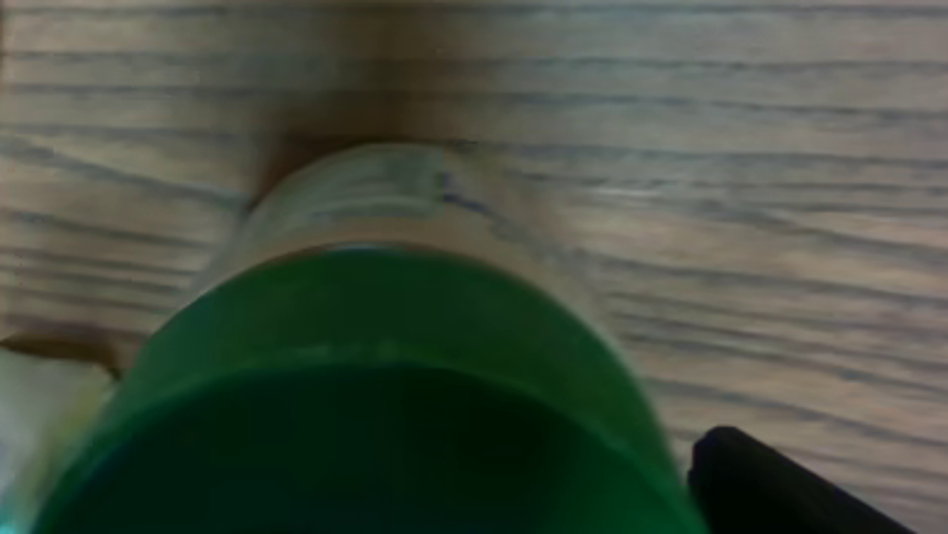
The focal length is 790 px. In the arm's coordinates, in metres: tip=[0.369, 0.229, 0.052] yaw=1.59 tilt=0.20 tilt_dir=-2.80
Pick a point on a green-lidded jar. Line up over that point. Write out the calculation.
Green-lidded jar: pixel (378, 449)
Going straight down, the gripper lands at: (379, 291)
Error right in the image ≈ 0.003 m
Error up in the image ≈ 0.021 m, after correcting for the viewing angle (in raw pixels, the point is below the landing spot)
Image right, in the arm's axes = (cos(yaw), sin(yaw)) = (cos(1.59), sin(1.59)) = (-0.019, 1.000)
Image up, in the arm's axes = (-sin(yaw), cos(yaw)) = (-1.000, -0.019)
Move = error right × image right + error up × image up = 0.003 × (-0.019, 1.000) + 0.021 × (-1.000, -0.019) = (-0.021, 0.003) m
New position = tip + move = (0.369, 0.229) + (-0.021, 0.003) = (0.348, 0.232) m
Length of the move = √((-0.021)² + 0.003²) = 0.021 m
Already lined up (within 0.02 m)? 0.021 ≥ 0.02, so no
